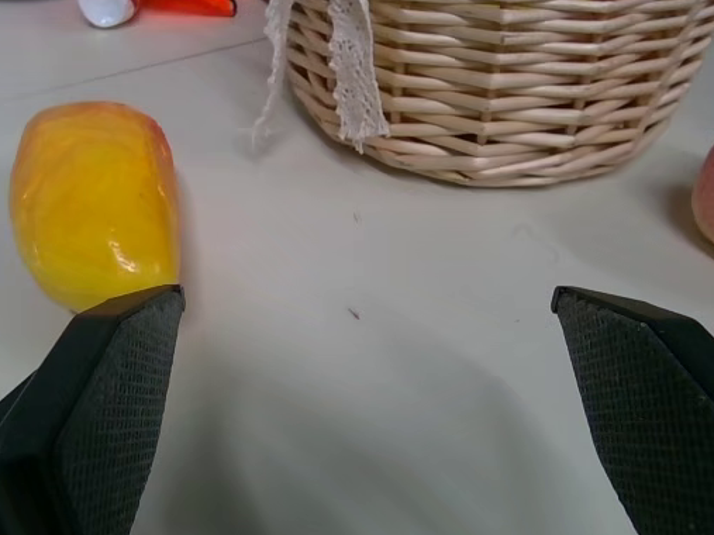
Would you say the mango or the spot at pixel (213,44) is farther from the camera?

The spot at pixel (213,44)

